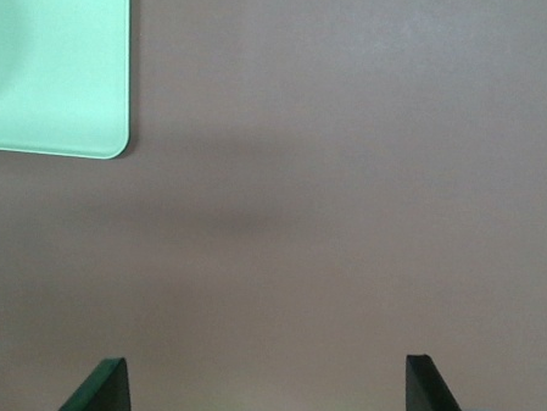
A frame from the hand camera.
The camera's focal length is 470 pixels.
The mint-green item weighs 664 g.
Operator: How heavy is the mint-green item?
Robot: It weighs 664 g.
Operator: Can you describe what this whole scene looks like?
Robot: A mostly bare, brownish-grey surface fills the view, with soft shadows and faint reflections across it. The rounded corner of a mint-green tray or dish shows at the top left. Two dark gripper fingertips poke in from the bottom edge.
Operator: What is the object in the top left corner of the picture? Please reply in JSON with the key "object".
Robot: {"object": "mint-green tray or shallow dish"}
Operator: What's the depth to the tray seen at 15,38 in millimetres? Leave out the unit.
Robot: 603
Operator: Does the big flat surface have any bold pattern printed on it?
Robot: No, it looks plain, with only soft shadows and a faint sheen.
